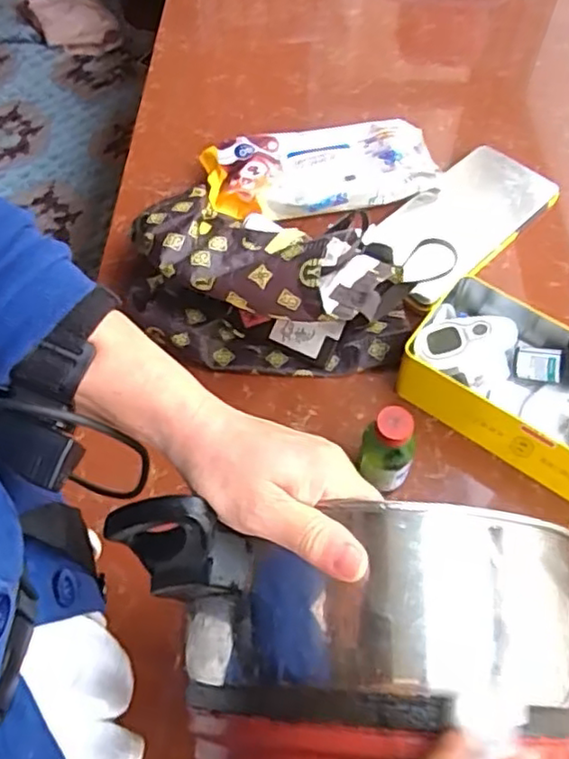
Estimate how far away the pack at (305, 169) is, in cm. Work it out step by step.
Edges: (208, 190), (436, 163)
Real size ≈ 28.1 cm
Apparent size = √((436 - 208)² + (190 - 163)²) = 230 px
Focal length ≈ 650 px
Distance = focal length × real size / apparent size = 650 × 28.1 / 230 = 79.4 cm
